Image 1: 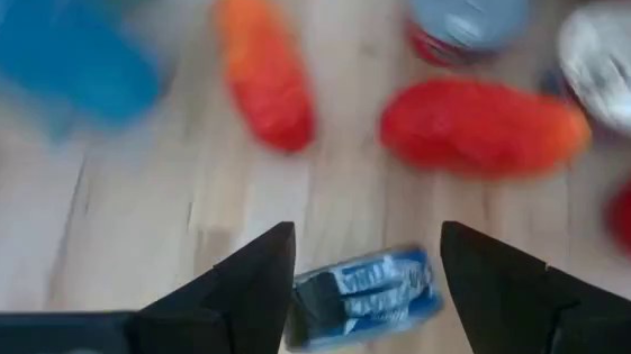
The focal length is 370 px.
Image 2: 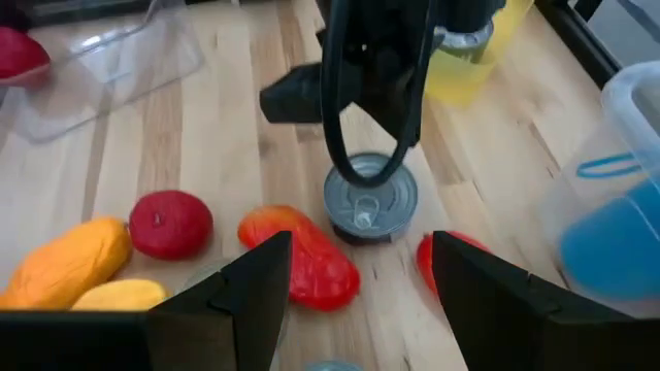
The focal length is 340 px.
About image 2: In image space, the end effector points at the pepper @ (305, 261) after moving down.
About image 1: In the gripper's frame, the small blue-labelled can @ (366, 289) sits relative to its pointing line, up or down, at 45 millimeters down.
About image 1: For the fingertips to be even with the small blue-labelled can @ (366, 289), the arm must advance 34 millimeters.
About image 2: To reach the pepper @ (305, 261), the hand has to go left.
